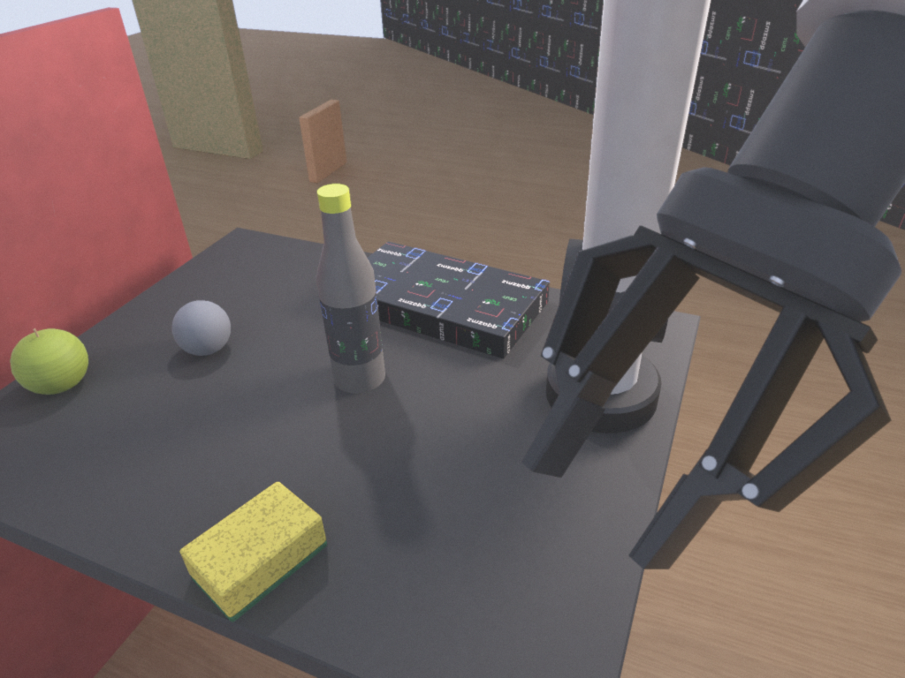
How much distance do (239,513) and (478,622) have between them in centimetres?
22.1

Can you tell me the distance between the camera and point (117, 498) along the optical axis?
638 mm

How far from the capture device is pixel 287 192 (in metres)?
2.891

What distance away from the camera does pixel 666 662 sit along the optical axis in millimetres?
1190

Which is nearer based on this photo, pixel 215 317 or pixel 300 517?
pixel 300 517

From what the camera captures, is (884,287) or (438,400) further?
(438,400)

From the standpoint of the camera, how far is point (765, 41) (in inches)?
104.51

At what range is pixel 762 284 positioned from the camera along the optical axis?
9.04 inches

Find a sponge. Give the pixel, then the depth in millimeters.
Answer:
(254,549), 541 millimeters

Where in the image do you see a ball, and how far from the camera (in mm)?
(201, 327), 775 mm

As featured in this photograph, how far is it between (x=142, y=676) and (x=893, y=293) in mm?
2293

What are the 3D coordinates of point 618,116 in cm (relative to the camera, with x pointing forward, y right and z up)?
(49.2, 12.2, 16.4)

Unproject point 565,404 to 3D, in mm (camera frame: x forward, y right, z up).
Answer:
(262, 44, -26)

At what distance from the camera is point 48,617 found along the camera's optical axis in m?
1.074

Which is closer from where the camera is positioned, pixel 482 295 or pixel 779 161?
pixel 779 161

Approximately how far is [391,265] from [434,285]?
8.2 cm

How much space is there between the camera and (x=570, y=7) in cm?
346.9

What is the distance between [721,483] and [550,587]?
0.367 meters

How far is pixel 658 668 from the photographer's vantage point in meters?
1.181
